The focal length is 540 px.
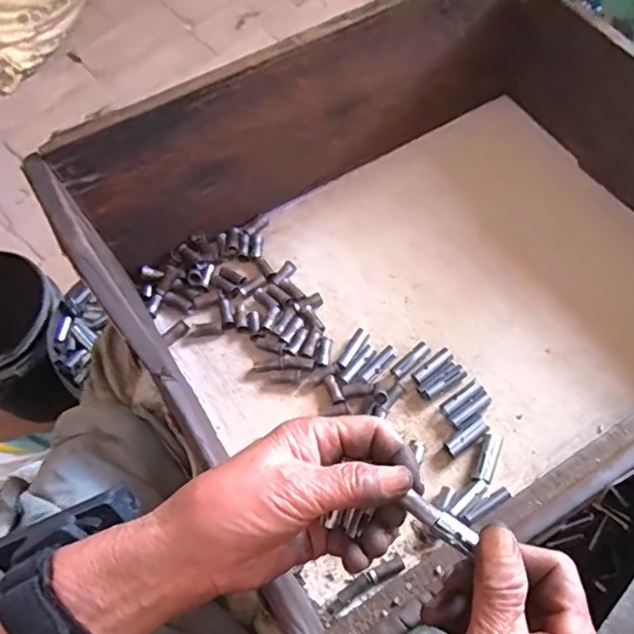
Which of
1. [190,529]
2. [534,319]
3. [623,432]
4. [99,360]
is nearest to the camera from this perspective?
[190,529]

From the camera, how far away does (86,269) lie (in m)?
0.380

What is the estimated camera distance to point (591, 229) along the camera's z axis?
49.6 centimetres

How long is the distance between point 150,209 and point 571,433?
14.98 inches

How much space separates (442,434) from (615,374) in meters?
0.146

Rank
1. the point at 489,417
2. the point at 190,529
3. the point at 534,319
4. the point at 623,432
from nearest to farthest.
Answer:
1. the point at 190,529
2. the point at 623,432
3. the point at 489,417
4. the point at 534,319

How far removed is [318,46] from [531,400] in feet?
1.050

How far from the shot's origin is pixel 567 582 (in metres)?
0.216

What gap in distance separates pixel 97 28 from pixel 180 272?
1.228 metres

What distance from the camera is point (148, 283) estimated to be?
1.707 feet

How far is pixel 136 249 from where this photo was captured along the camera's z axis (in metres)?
0.508

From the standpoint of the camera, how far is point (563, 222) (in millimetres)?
506

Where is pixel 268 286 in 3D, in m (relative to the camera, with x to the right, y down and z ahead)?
(-0.038, -0.022, 0.501)

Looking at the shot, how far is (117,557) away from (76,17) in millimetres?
1564

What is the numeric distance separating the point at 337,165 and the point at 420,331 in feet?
0.647

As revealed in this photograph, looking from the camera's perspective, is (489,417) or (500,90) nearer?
(489,417)

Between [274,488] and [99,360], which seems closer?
[274,488]

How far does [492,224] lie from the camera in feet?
1.683

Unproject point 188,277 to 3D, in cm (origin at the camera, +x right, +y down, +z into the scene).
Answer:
(-10.7, -2.8, 51.0)

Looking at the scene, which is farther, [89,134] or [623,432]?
[89,134]

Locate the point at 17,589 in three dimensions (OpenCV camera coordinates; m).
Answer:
(-0.132, 0.123, 0.247)

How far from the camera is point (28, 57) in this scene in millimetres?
1450

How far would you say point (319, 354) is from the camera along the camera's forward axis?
454 mm
